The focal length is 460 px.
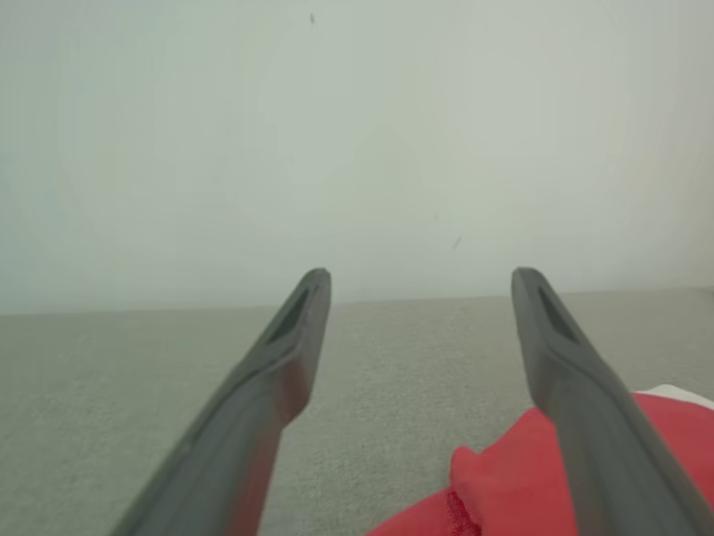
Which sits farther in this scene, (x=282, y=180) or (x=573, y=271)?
(x=573, y=271)

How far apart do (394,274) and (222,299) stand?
0.216 m

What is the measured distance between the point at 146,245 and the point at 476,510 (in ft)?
1.548

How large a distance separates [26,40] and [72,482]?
1.410 ft

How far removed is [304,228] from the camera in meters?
0.555

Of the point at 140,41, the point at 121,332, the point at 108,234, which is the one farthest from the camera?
the point at 108,234

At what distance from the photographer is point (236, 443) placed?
0.070 m

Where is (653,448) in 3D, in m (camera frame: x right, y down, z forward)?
(0.042, 0.026, 0.058)

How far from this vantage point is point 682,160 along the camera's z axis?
58.5 centimetres

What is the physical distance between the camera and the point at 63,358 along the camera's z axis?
0.333 metres

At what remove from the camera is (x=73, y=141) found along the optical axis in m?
0.493

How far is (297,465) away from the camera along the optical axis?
0.243 meters

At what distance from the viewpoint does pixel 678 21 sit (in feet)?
1.695

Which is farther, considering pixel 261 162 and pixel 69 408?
pixel 261 162

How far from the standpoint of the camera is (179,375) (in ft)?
1.031

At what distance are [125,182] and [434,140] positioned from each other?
13.72 inches

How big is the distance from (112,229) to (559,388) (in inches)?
21.64

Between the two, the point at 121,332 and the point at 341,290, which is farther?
the point at 341,290

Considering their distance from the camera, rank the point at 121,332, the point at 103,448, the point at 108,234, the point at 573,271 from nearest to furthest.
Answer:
1. the point at 103,448
2. the point at 121,332
3. the point at 108,234
4. the point at 573,271

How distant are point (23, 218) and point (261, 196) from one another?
24.8 centimetres

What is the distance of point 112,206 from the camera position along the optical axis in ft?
1.704

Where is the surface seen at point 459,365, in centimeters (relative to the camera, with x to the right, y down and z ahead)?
(7.7, 7.2, 32.7)

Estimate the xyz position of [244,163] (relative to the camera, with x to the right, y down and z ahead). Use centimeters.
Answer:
(-12.4, -11.7, 51.9)
